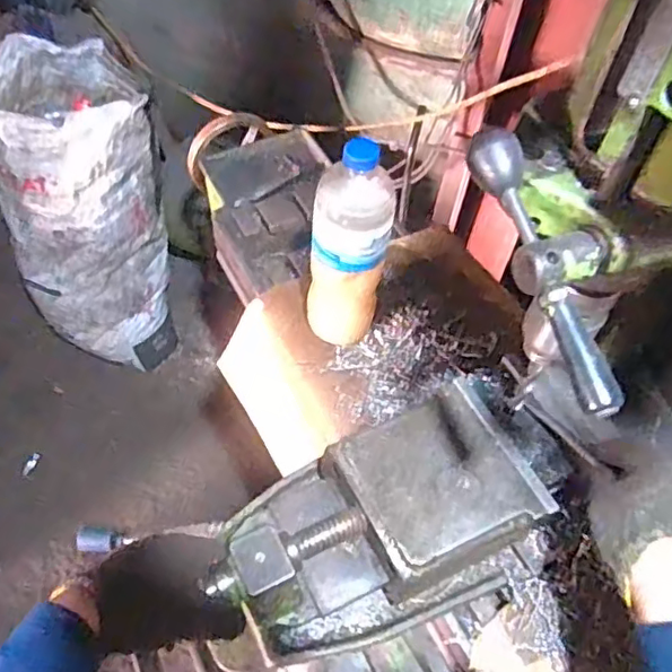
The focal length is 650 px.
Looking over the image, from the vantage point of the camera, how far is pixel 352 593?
21.89 inches

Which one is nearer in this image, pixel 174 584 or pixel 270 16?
pixel 174 584

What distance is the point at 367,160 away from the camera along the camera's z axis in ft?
1.934

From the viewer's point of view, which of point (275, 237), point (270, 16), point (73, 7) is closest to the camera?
point (275, 237)

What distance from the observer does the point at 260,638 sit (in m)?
0.558

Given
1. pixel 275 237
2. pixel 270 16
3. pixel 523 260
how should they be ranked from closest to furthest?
pixel 523 260 < pixel 275 237 < pixel 270 16

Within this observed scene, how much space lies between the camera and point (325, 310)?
73.5cm

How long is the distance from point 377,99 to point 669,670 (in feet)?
5.114

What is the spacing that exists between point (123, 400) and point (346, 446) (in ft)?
4.282

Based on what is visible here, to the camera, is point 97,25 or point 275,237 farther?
point 97,25

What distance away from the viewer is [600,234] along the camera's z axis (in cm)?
34.1

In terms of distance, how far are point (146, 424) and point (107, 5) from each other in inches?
43.10

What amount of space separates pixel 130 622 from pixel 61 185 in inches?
41.09

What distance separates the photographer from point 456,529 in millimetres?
550

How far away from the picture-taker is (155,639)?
0.502 meters

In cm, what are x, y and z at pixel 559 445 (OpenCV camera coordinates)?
(20.8, 10.4, 61.4)

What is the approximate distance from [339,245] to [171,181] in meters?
1.224

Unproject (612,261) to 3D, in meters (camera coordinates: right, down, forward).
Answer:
(0.139, -0.037, 0.339)

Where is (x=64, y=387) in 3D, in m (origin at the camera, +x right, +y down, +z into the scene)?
(-0.737, 0.144, 1.738)

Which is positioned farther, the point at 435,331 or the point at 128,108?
the point at 128,108

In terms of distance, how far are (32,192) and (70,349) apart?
23.06 inches

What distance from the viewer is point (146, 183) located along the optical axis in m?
1.445

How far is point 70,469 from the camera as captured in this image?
5.312ft
